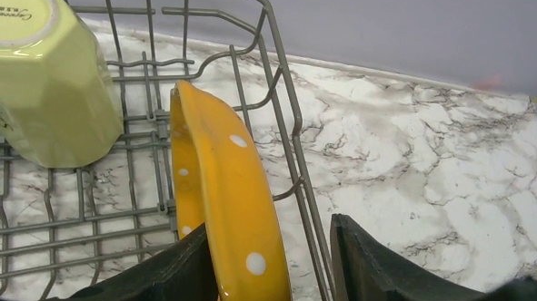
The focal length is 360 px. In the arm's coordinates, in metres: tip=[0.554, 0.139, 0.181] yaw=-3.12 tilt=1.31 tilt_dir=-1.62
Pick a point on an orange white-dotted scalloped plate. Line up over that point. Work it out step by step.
Orange white-dotted scalloped plate: at (223, 193)
Going straight down, the gripper lands at: (236, 281)
Offset right in the picture ≈ -0.026 m
Offset up in the picture ≈ -0.002 m
Picture right, in the arm's axes = (cos(yaw), sin(yaw)) = (cos(-3.12), sin(-3.12)) = (-1.000, -0.022)
Picture up, in the arm's axes = (-sin(yaw), cos(yaw)) = (0.022, -1.000)
Move = offset right × picture right + offset up × picture up = -0.026 × (-1.000, -0.022) + (-0.002) × (0.022, -1.000) = (0.026, 0.003) m
New position = tip + move = (0.554, 0.139) + (0.026, 0.003) = (0.580, 0.142) m
Length of the move = √(0.026² + 0.003²) = 0.026 m
Lined up before the move (within 0.02 m)? 0.026 ≥ 0.02, so no
